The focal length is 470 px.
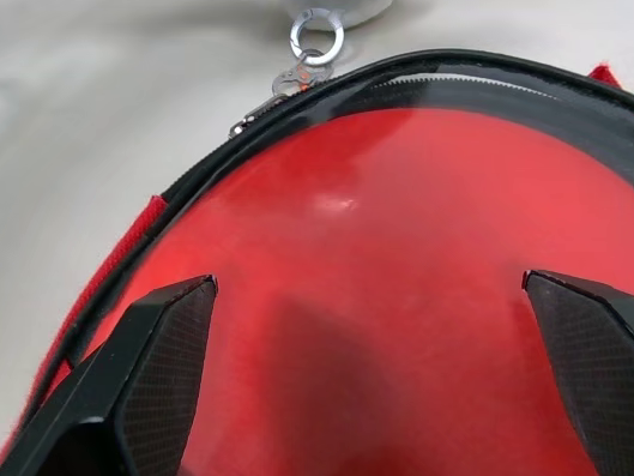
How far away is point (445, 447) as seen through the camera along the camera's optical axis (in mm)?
95

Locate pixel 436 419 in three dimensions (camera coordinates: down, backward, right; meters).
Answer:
(0.038, -0.098, 0.025)

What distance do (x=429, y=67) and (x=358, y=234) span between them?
0.06 metres

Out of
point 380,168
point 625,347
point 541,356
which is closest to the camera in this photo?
point 625,347

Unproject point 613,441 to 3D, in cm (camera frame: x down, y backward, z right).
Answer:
(3.1, -7.0, 4.5)

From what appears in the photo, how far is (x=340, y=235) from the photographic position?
12.4 cm

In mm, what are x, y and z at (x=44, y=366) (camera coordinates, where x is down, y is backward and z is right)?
(33, -120, -70)

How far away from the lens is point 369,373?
10.5cm

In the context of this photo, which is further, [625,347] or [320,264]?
[320,264]

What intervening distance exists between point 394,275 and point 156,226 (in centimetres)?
6.6

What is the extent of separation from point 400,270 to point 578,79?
0.267 ft

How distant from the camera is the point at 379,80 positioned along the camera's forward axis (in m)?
0.15

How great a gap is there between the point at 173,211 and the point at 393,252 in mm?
62

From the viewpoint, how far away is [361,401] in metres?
0.10

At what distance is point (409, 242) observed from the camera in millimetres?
120

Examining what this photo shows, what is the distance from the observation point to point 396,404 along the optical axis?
0.10 m

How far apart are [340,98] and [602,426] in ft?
0.37

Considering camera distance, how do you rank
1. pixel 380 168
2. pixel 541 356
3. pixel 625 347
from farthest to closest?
pixel 380 168, pixel 541 356, pixel 625 347

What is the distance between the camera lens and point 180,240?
128 millimetres

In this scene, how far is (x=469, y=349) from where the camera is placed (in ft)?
0.34

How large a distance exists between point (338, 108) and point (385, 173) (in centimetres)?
2.9

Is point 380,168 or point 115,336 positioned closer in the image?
point 115,336

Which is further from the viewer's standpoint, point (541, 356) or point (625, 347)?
point (541, 356)
